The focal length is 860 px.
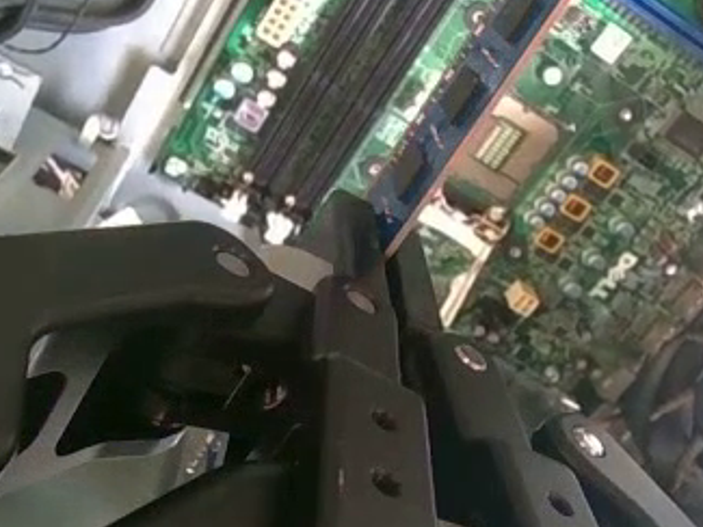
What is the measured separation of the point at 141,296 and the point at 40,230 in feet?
0.704

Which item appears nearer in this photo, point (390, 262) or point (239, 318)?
point (239, 318)

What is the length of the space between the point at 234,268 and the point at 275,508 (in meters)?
0.037

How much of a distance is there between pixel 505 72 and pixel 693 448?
22.8 centimetres

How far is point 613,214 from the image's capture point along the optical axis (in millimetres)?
380

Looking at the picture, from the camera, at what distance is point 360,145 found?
362 mm

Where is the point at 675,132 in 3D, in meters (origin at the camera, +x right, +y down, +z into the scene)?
(0.136, -0.055, 0.361)

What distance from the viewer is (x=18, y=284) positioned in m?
0.085

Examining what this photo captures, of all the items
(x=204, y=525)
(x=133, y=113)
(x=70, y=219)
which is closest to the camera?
(x=204, y=525)

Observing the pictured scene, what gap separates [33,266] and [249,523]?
0.114 ft

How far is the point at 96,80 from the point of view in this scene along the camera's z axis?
1.182ft

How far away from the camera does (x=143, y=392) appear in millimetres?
107

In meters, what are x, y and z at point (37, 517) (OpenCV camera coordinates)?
(-0.113, 0.091, 0.302)

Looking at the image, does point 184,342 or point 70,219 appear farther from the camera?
point 70,219

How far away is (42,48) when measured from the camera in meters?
0.351

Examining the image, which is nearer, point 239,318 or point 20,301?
point 20,301

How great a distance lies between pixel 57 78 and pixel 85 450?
0.293 meters

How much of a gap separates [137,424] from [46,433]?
0.015 m

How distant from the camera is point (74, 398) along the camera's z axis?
95 mm

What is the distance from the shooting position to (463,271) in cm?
38.5

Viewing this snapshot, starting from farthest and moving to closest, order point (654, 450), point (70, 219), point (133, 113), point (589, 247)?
point (589, 247) → point (133, 113) → point (654, 450) → point (70, 219)

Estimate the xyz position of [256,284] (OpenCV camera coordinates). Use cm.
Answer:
(-1.2, 0.3, 11.0)

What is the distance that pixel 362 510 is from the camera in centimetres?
7.6
